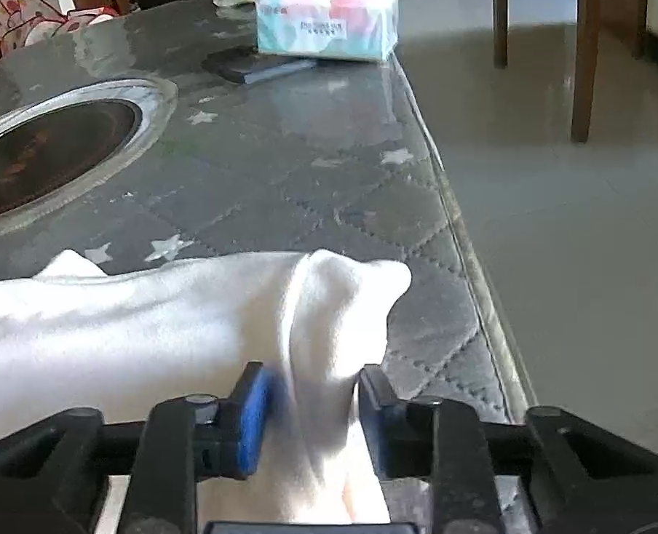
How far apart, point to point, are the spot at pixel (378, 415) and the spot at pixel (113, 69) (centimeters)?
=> It comes to 62.2 centimeters.
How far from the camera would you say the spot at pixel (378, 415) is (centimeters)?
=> It's roughly 10.1 centimeters from the lens.
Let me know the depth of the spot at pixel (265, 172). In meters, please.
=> Depth: 0.327 meters.
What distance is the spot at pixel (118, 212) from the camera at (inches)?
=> 12.6 inches, roughly.
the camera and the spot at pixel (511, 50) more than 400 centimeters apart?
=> no
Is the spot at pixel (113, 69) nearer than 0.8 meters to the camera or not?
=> yes
